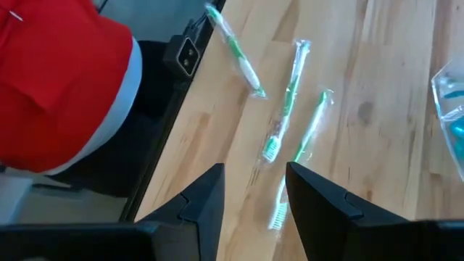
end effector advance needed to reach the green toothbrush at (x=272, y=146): 6.5 inches
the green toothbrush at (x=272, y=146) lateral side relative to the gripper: right
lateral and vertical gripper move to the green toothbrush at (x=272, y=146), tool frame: 1.3 inches to the right, 2.5 inches down
